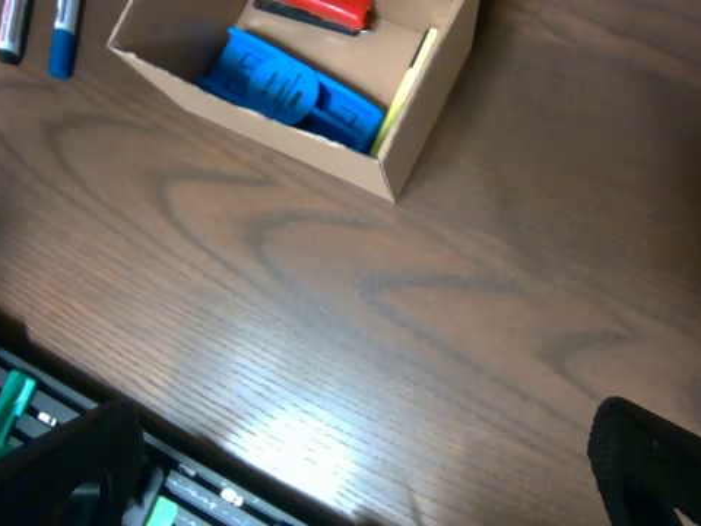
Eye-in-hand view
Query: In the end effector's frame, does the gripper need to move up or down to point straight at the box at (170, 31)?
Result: up
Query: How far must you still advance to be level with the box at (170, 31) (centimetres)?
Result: 29.6
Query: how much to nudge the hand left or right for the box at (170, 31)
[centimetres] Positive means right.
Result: -13.7
